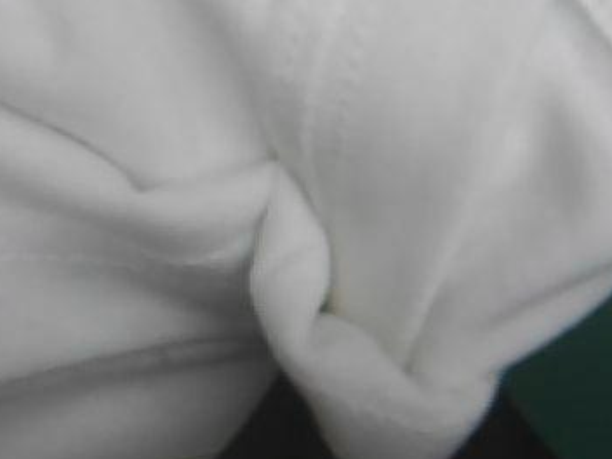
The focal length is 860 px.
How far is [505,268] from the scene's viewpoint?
90 mm

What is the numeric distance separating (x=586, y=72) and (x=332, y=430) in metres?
0.045

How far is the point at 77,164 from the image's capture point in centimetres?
10.9

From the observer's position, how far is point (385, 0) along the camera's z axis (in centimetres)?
8.8

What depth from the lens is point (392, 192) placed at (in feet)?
0.302

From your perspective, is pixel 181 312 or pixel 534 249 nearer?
pixel 534 249

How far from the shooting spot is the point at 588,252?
0.289 feet

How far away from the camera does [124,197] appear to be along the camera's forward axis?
4.24 inches

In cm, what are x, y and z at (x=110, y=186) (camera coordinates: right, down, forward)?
(-2.4, -0.5, 10.8)

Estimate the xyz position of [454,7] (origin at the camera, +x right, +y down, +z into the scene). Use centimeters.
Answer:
(1.5, -2.3, 8.6)

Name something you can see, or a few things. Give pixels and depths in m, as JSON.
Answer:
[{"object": "T-shirt", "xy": [362, 362], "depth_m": 0.091}]

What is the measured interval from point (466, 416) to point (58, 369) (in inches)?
2.24

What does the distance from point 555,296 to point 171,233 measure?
4.6 centimetres

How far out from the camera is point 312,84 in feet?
0.303

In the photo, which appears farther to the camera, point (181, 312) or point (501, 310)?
point (181, 312)

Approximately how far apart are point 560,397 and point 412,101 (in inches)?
2.65

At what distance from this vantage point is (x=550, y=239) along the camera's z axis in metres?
0.089
